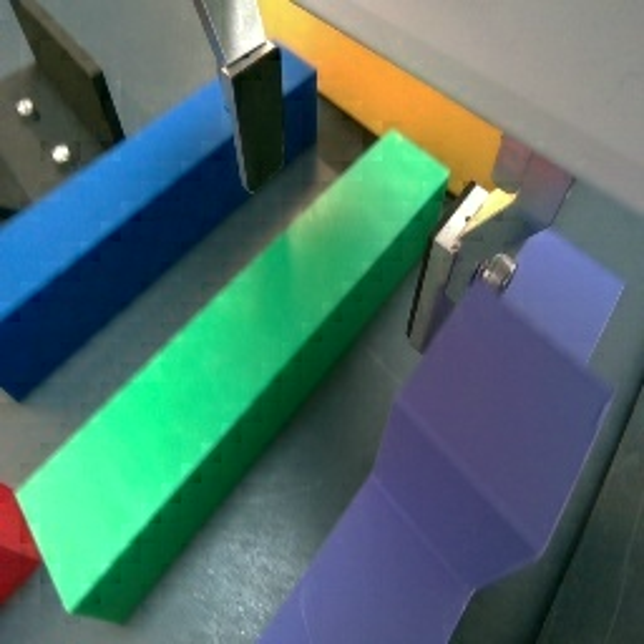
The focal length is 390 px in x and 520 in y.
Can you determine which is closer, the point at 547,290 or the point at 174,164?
the point at 547,290

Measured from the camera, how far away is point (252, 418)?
147 millimetres

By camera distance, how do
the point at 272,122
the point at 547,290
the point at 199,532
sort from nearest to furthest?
the point at 547,290
the point at 199,532
the point at 272,122

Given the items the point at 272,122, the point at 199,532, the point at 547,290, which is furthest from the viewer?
the point at 272,122

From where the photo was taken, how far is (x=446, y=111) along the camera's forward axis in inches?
8.29

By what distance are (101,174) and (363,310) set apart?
0.447 ft

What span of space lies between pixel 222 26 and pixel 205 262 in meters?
0.090

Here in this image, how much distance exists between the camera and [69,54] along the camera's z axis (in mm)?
216

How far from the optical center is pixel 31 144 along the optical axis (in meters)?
0.246

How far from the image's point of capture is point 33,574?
150 mm

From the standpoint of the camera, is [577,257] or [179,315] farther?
[179,315]

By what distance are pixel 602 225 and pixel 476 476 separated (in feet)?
0.734

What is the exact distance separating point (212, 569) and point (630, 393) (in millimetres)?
196

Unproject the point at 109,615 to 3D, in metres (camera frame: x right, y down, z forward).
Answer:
(-0.070, 0.075, 0.133)

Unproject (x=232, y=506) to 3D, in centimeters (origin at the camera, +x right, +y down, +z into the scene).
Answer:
(-3.4, 5.7, 16.1)

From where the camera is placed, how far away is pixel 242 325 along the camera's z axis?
0.154 meters

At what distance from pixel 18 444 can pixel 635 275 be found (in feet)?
1.029

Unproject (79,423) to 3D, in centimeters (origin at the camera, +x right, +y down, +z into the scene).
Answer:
(-10.6, 3.5, 17.5)

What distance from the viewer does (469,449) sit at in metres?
0.067

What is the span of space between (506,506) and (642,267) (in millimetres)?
217

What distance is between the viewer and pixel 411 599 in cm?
8.6

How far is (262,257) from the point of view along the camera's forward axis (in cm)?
16.8

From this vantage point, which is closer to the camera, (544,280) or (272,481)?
(544,280)
